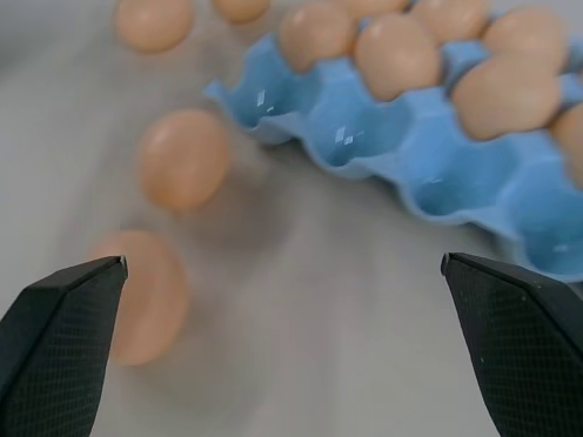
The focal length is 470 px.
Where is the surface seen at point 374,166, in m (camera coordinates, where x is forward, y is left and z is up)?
(0.201, -0.035, 0.022)

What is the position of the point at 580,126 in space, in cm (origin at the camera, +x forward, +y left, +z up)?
(19.4, -11.7, 3.7)

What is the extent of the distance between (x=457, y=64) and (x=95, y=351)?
211 mm

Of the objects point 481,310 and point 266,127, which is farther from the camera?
point 266,127

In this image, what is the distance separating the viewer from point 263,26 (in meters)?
0.303

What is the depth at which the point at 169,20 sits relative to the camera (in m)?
0.270

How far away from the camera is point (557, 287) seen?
0.076 metres

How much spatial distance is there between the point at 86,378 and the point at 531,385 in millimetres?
71

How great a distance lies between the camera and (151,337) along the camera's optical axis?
0.510 ft

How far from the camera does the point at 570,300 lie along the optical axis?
0.073 m

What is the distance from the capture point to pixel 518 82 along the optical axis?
205 mm

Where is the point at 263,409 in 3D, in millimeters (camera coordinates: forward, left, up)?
(157, 9, -66)

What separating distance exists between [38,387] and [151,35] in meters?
0.251

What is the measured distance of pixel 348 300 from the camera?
0.183 m

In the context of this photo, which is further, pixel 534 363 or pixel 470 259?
pixel 470 259

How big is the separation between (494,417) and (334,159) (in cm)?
15.0

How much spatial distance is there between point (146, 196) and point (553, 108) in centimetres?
18.3

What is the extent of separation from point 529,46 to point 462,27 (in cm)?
3.4

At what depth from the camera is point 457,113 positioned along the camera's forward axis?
216 millimetres

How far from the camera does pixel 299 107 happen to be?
23.3 centimetres

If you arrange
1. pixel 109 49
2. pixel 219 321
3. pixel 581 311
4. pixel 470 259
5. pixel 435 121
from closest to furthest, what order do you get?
pixel 581 311 < pixel 470 259 < pixel 219 321 < pixel 435 121 < pixel 109 49

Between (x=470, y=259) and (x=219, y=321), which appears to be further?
(x=219, y=321)

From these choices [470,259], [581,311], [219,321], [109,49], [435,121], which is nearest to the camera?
[581,311]
